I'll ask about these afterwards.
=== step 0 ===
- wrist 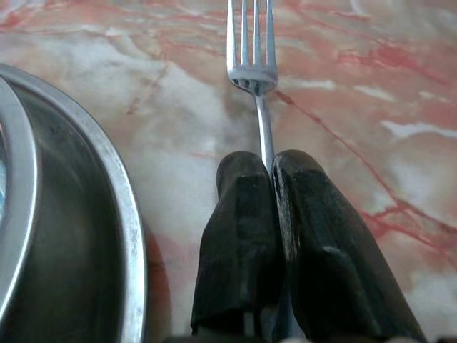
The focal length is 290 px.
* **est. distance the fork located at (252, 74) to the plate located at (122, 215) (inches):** 4.0
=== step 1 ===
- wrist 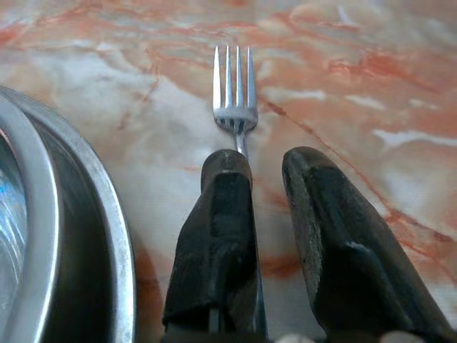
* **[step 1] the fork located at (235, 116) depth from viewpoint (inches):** 5.7
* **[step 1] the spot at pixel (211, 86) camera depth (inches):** 6.4
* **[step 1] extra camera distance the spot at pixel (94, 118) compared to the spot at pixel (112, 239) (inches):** 2.5
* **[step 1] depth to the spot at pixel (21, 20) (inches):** 7.5
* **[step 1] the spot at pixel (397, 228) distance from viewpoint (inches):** 4.7
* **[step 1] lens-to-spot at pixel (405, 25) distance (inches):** 9.0
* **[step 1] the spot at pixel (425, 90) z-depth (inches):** 7.0
